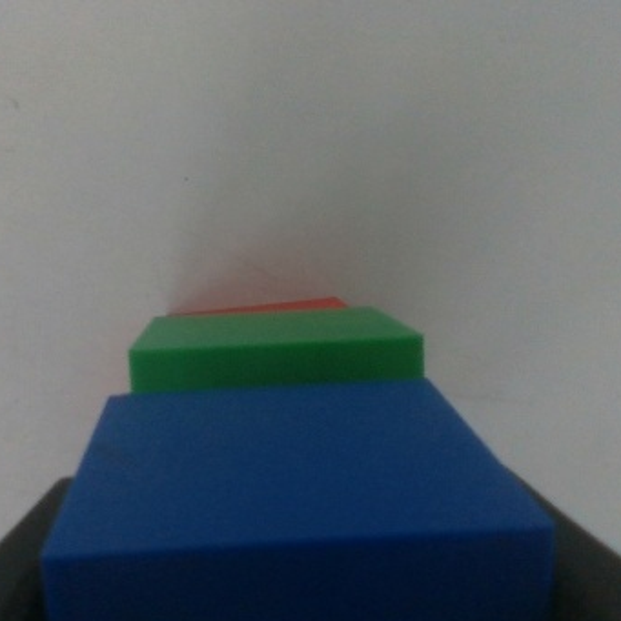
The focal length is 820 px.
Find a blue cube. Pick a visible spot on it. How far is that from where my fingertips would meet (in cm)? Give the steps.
Where the fingertips would meet: at (302, 530), depth ~ 11.9 cm
Blue cube: at (297, 519), depth ~ 9.3 cm
Forward = object depth - fingertip depth = 9.3 - 11.9 = -2.6 cm
Right of the fingertips ~ -0.1 cm
Down from the fingertips ~ -0.7 cm
Distance = sqrt(forward**2 + right**2 + down**2) = sqrt((-2.6)**2 + (-0.1)**2 + (-0.7)**2) = 2.7 cm
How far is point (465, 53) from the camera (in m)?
0.235
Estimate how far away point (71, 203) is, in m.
0.235
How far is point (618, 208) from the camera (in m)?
0.241
